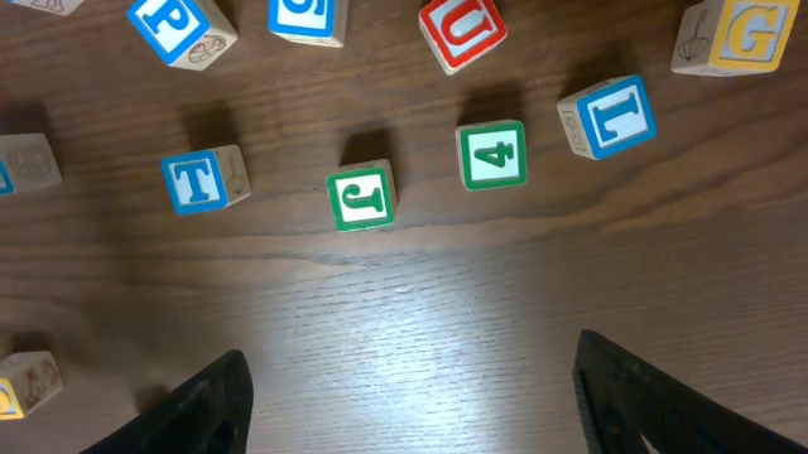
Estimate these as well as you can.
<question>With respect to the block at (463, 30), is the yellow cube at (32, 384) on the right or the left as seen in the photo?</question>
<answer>left</answer>
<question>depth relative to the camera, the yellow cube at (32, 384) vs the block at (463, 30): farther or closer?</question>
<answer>farther</answer>
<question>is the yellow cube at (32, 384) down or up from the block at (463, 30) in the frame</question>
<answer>down</answer>
